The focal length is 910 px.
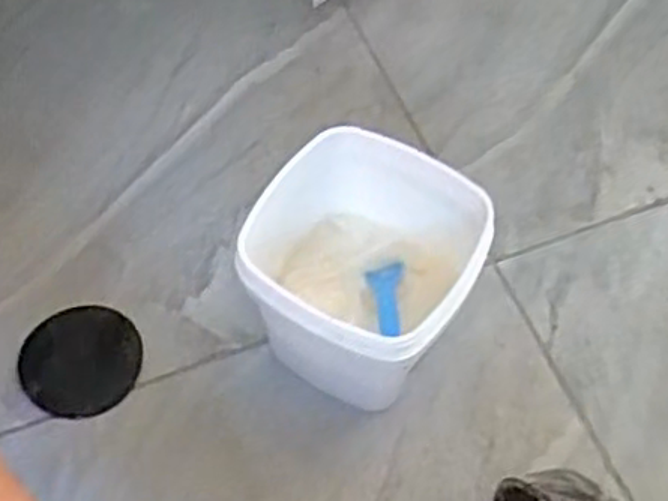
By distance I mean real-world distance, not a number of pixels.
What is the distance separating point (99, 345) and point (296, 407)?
0.352 ft

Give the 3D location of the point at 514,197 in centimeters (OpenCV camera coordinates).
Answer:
(10.2, -3.0, 52.0)

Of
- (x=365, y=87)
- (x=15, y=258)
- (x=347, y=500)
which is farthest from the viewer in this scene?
(x=365, y=87)

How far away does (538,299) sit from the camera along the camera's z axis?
0.489 m

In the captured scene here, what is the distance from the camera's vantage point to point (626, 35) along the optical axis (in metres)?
0.586

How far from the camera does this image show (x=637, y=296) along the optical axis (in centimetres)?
48.7

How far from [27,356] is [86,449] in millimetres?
59

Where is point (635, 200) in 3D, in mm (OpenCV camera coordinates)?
(170, -28, 521)

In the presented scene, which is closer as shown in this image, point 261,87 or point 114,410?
point 114,410

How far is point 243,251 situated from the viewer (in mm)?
392

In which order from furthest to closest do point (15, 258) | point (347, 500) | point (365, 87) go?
point (365, 87), point (15, 258), point (347, 500)

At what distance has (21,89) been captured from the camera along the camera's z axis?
56.3 cm

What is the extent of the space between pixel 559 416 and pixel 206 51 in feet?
1.021

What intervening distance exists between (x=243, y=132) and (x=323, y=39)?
9.3 cm

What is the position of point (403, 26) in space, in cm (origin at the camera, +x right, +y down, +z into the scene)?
(4.4, -14.4, 58.8)

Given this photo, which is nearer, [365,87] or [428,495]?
[428,495]

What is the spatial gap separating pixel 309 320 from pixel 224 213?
0.150m

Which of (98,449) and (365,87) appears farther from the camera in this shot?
(365,87)

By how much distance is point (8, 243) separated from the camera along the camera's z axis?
502mm

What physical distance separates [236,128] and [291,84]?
47 millimetres

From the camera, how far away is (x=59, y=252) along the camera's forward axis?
497mm

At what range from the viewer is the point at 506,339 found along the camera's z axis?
47.6 centimetres

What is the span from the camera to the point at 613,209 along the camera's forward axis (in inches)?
20.39
